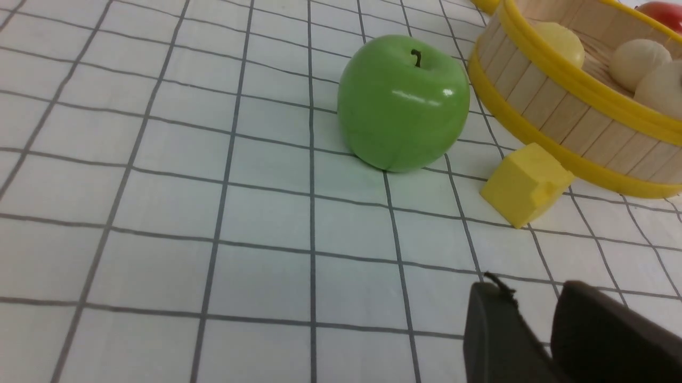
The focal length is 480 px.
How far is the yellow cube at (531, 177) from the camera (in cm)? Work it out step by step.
Physical span ≈ 4.7 cm
Edges: (500, 213), (551, 156)
Span in the image = √((551 - 500)² + (213 - 156)²) = 76 px
Depth = focal length × physical span / span in the image = 480 × 4.7 / 76 = 29.7 cm
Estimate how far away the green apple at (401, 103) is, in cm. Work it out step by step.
Physical span ≈ 7.7 cm
Edges: (371, 164), (430, 46)
Span in the image = √((430 - 371)² + (164 - 46)²) = 132 px
Depth = focal length × physical span / span in the image = 480 × 7.7 / 132 = 28.0 cm
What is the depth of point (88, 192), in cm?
23.2
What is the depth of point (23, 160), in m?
0.233
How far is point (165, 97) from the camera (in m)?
0.292
